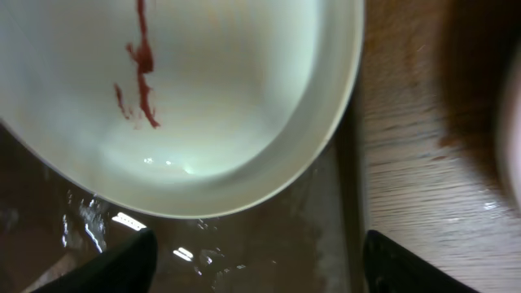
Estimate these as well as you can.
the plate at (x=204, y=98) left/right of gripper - left
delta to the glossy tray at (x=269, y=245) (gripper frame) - right: 0.7 centimeters, then down: 6.0 centimeters, then forward: 5.9 centimeters
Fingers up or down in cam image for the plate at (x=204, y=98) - up
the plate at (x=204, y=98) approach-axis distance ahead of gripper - 6.5 centimeters
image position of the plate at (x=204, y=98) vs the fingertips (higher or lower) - higher
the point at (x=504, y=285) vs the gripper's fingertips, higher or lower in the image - lower
